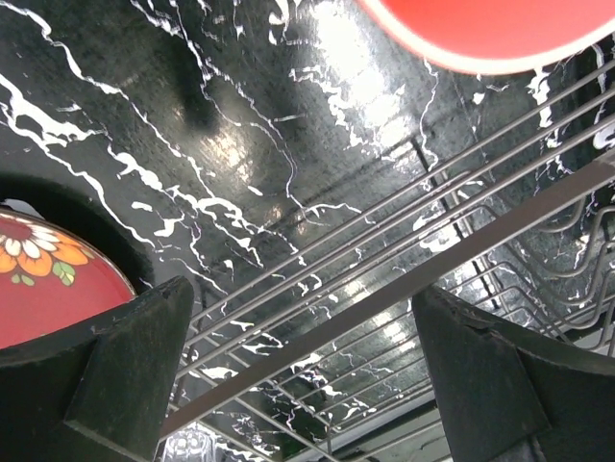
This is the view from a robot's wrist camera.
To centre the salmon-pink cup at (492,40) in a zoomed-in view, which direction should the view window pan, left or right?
right
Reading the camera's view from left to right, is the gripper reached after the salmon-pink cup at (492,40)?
no
